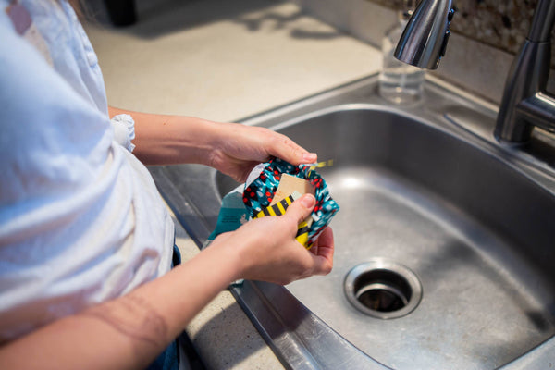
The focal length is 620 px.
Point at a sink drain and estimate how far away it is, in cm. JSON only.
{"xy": [383, 289], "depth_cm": 91.7}
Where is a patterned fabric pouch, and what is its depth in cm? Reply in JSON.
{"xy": [269, 187], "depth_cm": 70.6}
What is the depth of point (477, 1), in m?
0.92
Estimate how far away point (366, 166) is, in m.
1.08
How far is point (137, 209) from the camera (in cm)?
59.1
